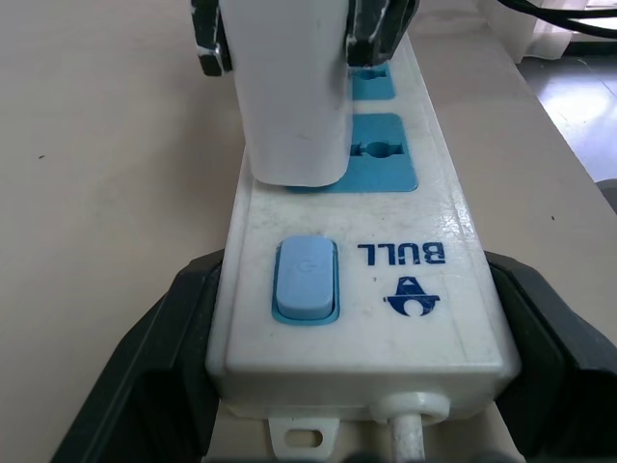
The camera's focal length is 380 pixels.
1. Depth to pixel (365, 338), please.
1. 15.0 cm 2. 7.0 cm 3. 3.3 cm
2.
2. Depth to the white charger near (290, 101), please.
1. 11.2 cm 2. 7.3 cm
2.
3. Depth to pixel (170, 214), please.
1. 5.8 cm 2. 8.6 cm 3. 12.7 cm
3.
